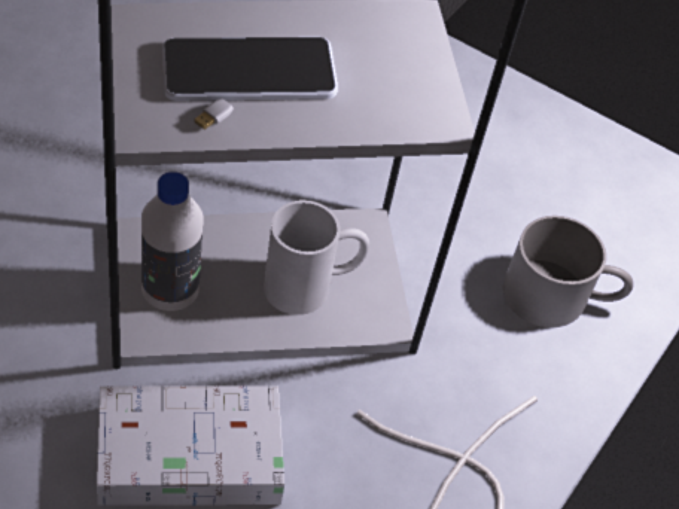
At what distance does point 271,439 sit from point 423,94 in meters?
0.35

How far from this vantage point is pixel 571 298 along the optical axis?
4.280 ft

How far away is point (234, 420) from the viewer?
1181mm

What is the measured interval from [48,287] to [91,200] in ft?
0.41

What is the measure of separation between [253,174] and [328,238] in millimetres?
186

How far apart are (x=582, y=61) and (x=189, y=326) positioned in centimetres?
180.6

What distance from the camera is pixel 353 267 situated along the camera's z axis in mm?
1300

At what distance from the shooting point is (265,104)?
1053mm

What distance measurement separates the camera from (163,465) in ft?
3.75

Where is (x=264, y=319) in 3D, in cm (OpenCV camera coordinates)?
(-7.6, 6.6, 128.7)

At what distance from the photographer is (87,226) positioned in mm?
1350

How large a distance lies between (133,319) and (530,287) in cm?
40.5

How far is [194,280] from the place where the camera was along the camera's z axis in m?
1.26

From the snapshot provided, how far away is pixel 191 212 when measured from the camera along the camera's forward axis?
3.900 feet

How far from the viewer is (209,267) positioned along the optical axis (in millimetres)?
1318

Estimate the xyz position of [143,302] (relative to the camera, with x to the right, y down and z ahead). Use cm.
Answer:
(-20.0, 4.9, 128.1)

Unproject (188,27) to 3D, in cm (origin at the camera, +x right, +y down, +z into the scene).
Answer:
(-13.2, -19.9, 110.0)
